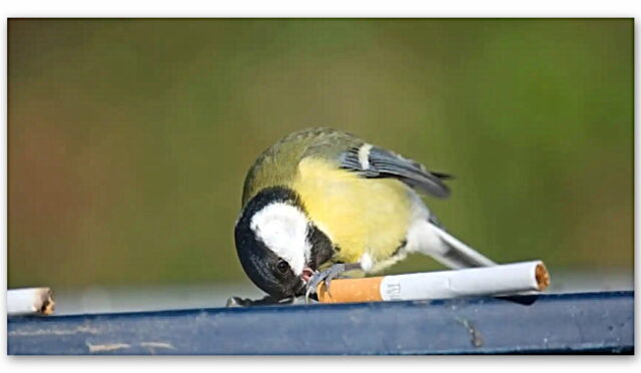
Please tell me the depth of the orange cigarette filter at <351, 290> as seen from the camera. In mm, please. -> 563 mm from the camera.
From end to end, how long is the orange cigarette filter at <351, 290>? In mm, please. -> I'd say 22 mm.
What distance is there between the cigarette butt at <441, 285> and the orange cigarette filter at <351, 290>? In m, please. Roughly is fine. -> Close to 0.05 m.
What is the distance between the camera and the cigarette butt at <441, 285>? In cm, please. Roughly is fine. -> Close to 53 cm.
